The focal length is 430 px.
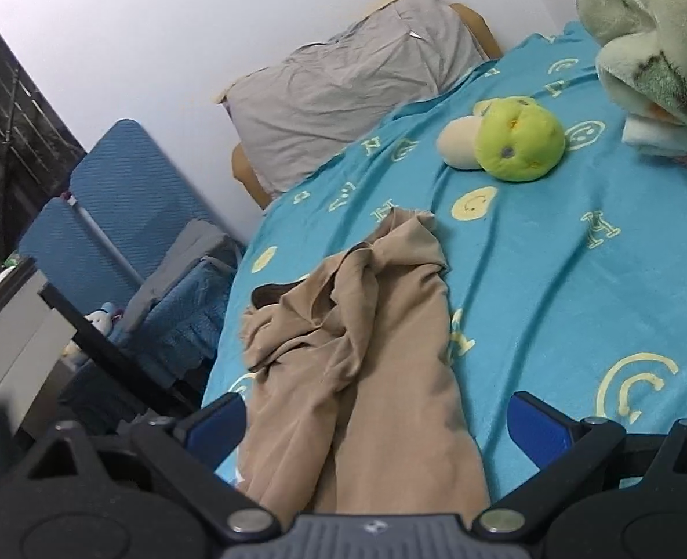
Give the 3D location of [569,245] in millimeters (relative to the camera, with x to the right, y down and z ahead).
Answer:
(213, -34, 368)

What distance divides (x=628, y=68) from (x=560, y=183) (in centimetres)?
20.0

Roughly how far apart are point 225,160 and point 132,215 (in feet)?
1.300

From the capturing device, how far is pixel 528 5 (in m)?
1.062

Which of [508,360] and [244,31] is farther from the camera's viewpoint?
[244,31]

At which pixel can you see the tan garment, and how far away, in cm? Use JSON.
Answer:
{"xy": [370, 352], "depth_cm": 38.9}

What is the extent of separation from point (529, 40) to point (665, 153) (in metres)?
0.828

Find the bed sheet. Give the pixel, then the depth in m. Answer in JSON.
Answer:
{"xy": [573, 294], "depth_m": 0.329}

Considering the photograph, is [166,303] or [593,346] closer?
[593,346]

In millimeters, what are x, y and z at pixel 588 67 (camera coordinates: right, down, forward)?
(438, -396, 629)

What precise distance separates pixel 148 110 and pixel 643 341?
4.841 ft

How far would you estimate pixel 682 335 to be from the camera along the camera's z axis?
0.764ft

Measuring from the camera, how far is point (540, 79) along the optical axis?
73.5cm

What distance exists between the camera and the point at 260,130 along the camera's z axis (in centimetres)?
110.6

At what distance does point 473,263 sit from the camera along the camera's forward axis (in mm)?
427

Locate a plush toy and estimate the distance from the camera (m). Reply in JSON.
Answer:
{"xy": [518, 137], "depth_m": 0.489}

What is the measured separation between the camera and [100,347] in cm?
86.3

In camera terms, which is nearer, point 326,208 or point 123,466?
point 123,466

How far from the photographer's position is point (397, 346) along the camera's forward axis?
1.233 ft

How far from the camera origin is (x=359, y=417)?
0.330m
